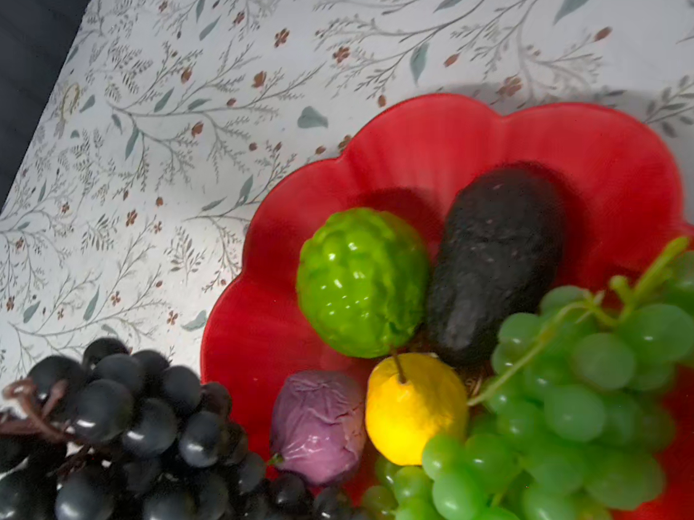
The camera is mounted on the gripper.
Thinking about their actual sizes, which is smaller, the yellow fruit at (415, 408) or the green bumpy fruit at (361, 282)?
yellow fruit
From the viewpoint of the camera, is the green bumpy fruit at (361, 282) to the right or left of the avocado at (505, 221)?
left
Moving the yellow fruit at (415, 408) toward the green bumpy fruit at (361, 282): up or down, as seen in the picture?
up
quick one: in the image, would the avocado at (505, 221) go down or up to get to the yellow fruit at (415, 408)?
down
